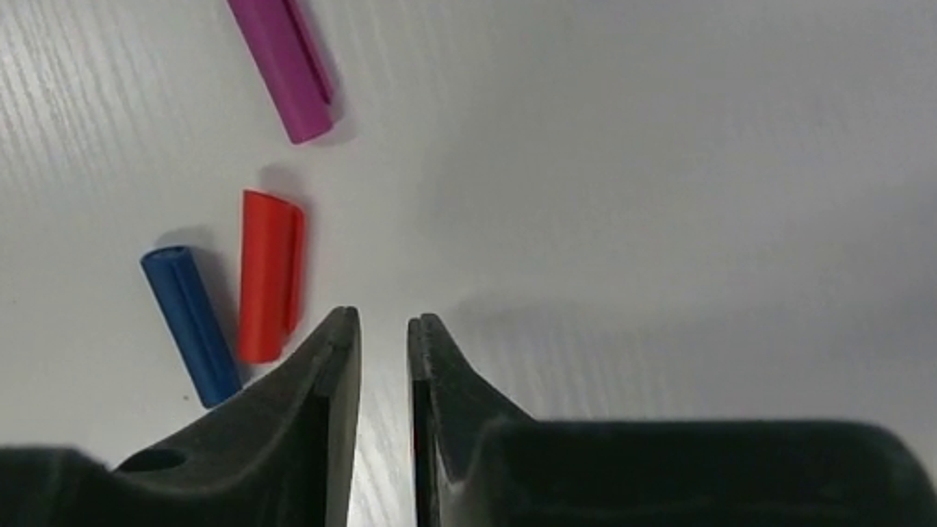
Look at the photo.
To grab the purple cap at [264, 4], should the gripper move toward the left or right side of the image?
=> left
Should a centred tool travel away from or towards the left side of the frame to grab the red cap at [273, 221]?
=> towards
Compared with panning right, does panning the camera left carry less or more chance of the purple cap at [264, 4] blocking the middle of the view?
=> more
If the photo were rotated a quarter turn counterclockwise, would the red cap at [273, 221] end up nearer the bottom or top?
=> bottom
